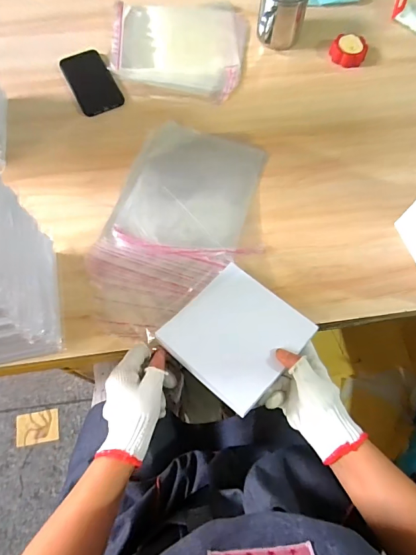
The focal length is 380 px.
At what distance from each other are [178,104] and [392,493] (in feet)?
2.130

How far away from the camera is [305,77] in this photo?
2.341 feet

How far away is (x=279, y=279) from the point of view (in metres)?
0.554

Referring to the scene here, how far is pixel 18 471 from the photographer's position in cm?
116.3

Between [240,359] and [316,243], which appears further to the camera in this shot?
[316,243]

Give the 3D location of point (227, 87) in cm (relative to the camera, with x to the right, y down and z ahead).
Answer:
(3.6, -35.1, 69.8)

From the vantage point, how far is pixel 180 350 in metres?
0.486

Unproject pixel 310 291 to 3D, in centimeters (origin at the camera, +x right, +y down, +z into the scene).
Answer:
(14.9, 2.1, 55.0)

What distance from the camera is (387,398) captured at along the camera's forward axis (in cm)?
111.8

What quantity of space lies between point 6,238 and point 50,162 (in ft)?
1.015

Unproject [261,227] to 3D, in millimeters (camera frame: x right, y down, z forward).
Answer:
(83, -77, 581)

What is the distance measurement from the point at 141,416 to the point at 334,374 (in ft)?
2.552

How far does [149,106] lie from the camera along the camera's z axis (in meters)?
0.670

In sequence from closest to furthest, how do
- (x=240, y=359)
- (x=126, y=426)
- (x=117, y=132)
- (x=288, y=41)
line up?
(x=126, y=426) < (x=240, y=359) < (x=117, y=132) < (x=288, y=41)

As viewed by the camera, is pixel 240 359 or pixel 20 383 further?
pixel 20 383

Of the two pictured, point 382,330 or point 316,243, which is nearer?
point 316,243

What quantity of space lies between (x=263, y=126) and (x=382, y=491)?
571 millimetres

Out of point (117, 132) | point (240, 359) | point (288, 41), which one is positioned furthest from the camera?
point (288, 41)

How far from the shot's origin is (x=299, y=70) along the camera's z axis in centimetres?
71.7

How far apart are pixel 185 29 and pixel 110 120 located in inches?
10.37

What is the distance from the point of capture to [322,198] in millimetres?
619

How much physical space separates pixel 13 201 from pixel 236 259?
11.87 inches

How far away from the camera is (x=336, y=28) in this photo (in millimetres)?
744
